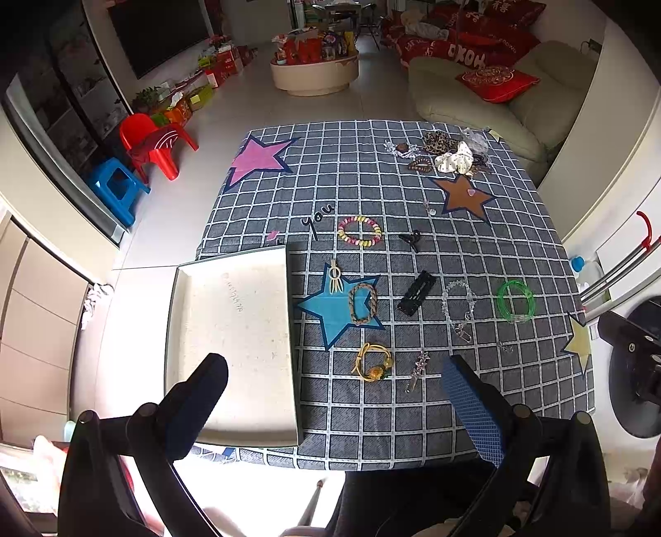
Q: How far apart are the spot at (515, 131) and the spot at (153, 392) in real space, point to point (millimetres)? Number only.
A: 1922
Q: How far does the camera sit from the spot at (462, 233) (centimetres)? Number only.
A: 41.0
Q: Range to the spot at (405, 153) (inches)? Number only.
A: 19.9
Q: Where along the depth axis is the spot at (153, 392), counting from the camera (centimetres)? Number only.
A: 84.7
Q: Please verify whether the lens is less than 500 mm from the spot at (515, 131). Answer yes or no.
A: no
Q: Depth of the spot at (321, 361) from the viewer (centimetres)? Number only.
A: 33.9
